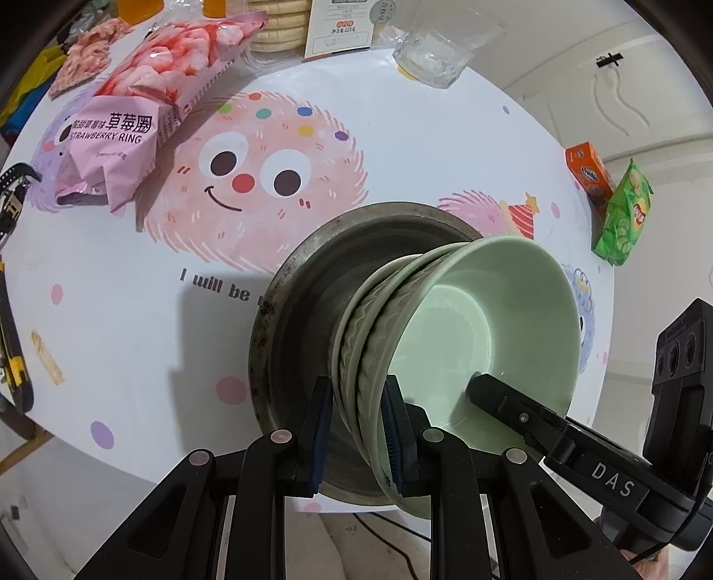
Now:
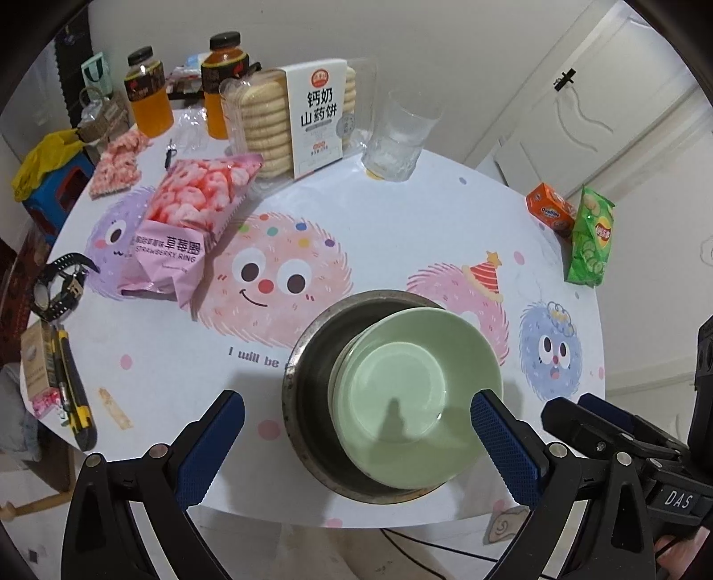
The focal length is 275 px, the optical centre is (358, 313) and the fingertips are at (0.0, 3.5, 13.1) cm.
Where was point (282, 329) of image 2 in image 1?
[259, 246]
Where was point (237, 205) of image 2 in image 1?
[219, 73]
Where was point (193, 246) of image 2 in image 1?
[142, 122]
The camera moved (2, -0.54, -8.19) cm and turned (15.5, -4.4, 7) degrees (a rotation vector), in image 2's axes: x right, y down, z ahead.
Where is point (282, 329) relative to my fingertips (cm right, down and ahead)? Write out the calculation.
In image 1: (259, 246)
Lens distortion: small
With the camera's turn undone = (259, 246) rotated by (-15.5, 4.4, -7) degrees = (282, 333)
Disparity in y = 333 - 329 = 4 px, too small to triangulate
Depth ~ 26.0 cm
Right of the camera ~ -7.4 cm
Down from the camera ~ 1.6 cm
Offset = (right, down, depth) - fingertips = (-7.4, 1.6, 26.0) - (0.0, 3.5, 13.1) = (-7.4, -1.9, 12.9) cm
Is that point where the fingertips would close? no
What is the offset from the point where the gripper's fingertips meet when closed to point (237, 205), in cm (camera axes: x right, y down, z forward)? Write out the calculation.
In image 1: (219, 73)
Lens distortion: too large to triangulate
Depth ~ 23.7 cm
Right of the camera ~ -11.8 cm
Down from the camera ~ -10.6 cm
Offset = (right, down, depth) - fingertips = (-11.8, -10.6, 23.7) - (0.0, 3.5, 13.1) = (-11.8, -14.1, 10.6) cm
Is that point where the fingertips would close? no
